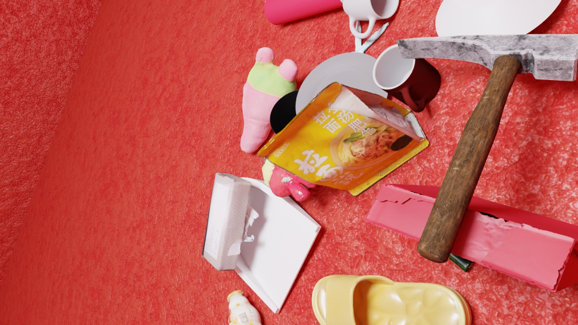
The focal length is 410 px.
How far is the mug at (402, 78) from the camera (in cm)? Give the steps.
Edges: (378, 57), (435, 96)
Physical size ≈ 10.7 cm
Apparent size = √((435 − 378)² + (96 − 57)²) = 69 px
Depth = focal length × physical size ÷ apparent size = 410 × 10.7 ÷ 69 = 63.6 cm
